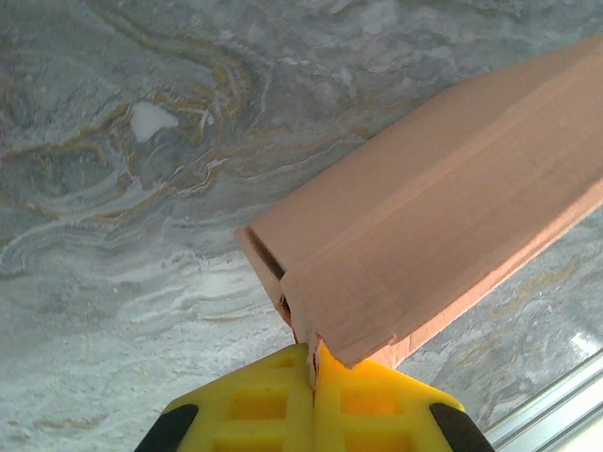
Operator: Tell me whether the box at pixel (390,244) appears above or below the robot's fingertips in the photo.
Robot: In the photo, the box at pixel (390,244) is above the robot's fingertips.
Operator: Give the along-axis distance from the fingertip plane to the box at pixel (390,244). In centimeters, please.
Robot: Something like 1.2 cm.
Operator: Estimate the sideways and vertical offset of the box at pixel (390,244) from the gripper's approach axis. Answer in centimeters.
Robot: It's 1.9 cm to the right and 2.8 cm up.
